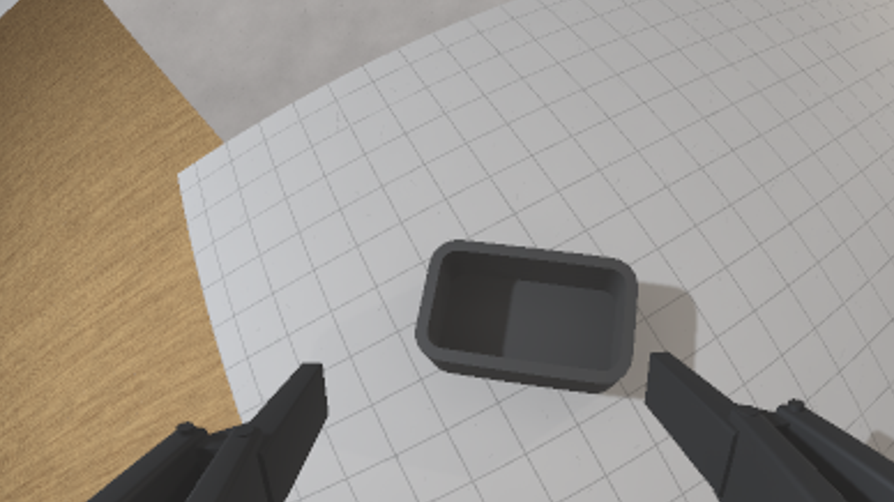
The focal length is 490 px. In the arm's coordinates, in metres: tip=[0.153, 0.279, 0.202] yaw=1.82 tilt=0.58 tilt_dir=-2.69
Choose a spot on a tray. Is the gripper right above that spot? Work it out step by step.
Tray: pixel (528, 316)
Spot straight below the gripper: (508, 424)
Gap right in the image ~ 0.017 m
Gap up in the image ~ 0.069 m
Image right, in the arm's axes = (cos(yaw), sin(yaw)) = (cos(1.82), sin(1.82)) = (-0.247, 0.969)
Image up, in the arm's axes = (-sin(yaw), cos(yaw)) = (-0.969, -0.247)
Move = gap right * image right + gap up * image up = 0.017 * (-0.247, 0.969) + 0.069 * (-0.969, -0.247) = (-0.071, -0.001) m
New position = tip + move = (0.153, 0.279) + (-0.071, -0.001) = (0.082, 0.278) m
Distance to move = sqrt((-0.071)**2 + (-0.001)**2) = 0.071 m
Lined up (within 0.02 m)? 0.071 >= 0.02, so no
